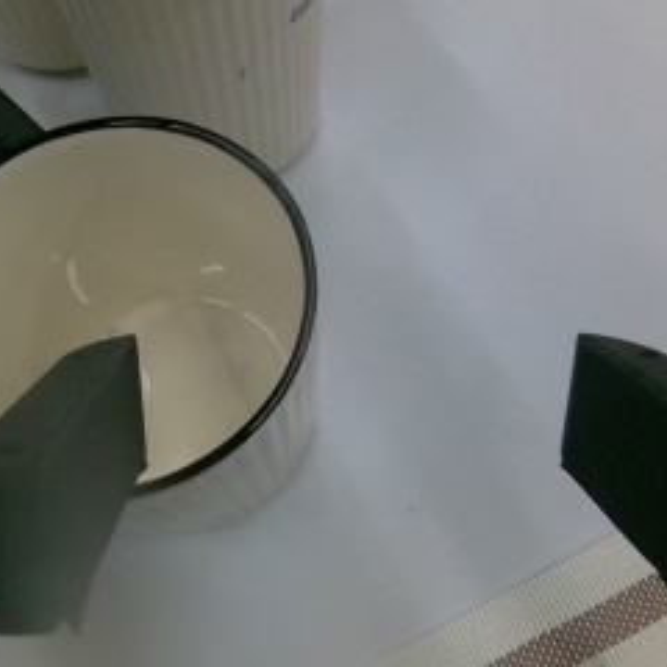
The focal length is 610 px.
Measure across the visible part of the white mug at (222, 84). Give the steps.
Physical size ≈ 7.9 cm
Endpoints: (98, 84), (318, 84)
Apparent size = 318 - 98 = 220 px
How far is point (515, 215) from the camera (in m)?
0.242
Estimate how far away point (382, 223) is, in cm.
24.2
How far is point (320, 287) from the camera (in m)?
0.232
